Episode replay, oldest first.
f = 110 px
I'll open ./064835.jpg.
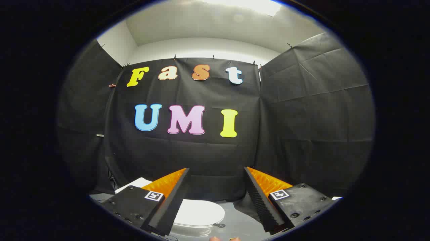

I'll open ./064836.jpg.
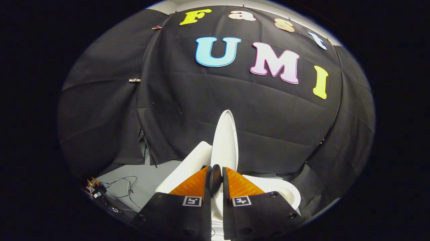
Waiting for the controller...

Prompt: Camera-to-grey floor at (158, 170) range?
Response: 95.1 centimeters

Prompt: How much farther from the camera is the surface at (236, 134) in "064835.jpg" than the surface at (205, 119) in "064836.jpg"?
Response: 13.6 centimeters

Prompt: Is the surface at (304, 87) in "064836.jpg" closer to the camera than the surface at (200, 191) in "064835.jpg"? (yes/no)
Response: yes

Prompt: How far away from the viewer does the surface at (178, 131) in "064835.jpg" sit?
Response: 99.2 centimeters

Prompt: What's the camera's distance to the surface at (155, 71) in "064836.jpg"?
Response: 77.9 centimeters

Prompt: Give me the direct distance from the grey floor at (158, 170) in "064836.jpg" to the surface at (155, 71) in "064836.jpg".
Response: 118.7 centimeters

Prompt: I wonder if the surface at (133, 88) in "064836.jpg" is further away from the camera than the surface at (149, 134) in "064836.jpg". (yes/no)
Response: no

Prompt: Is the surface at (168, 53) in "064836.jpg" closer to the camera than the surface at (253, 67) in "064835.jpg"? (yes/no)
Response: yes

